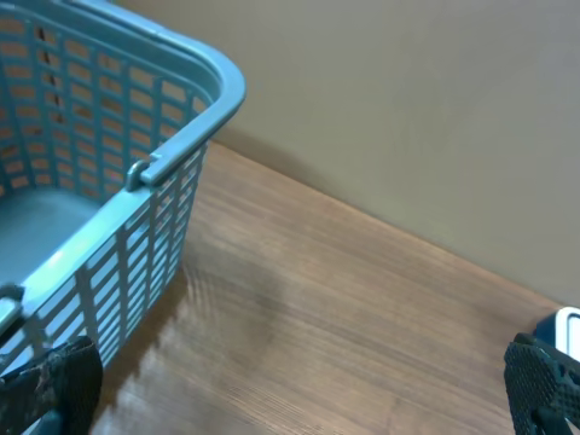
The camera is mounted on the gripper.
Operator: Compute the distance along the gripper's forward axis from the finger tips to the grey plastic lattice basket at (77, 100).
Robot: Approximately 35.1 centimeters.
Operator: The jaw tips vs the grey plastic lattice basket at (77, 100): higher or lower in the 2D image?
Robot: Lower.
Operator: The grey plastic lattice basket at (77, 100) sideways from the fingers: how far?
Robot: Left 24.1 centimeters.
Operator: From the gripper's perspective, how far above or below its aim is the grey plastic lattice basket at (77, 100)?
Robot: Up 0.3 centimeters.
